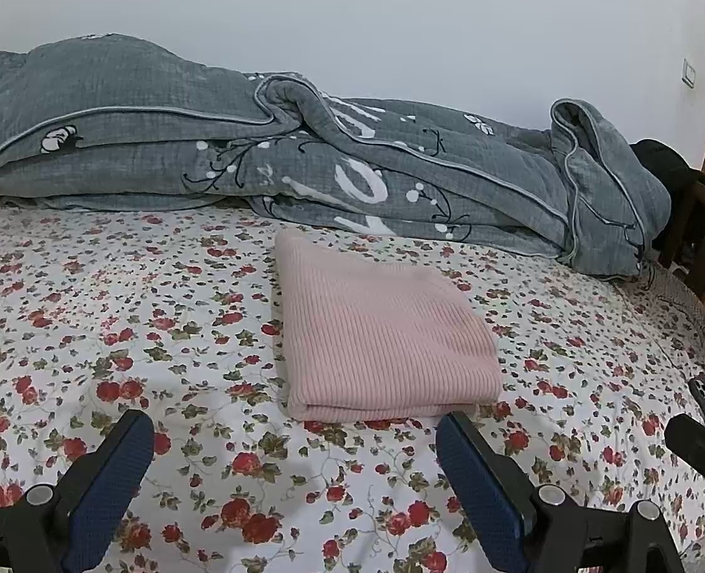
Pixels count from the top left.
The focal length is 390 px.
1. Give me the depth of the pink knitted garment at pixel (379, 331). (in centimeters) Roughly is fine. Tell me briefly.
About 33 centimetres.
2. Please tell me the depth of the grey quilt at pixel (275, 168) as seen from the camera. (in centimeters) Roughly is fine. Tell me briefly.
Maybe 59 centimetres.
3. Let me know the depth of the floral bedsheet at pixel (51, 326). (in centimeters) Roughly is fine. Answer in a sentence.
The depth is 31 centimetres.
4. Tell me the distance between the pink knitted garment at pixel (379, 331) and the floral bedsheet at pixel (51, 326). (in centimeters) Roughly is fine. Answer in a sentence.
That's roughly 33 centimetres.
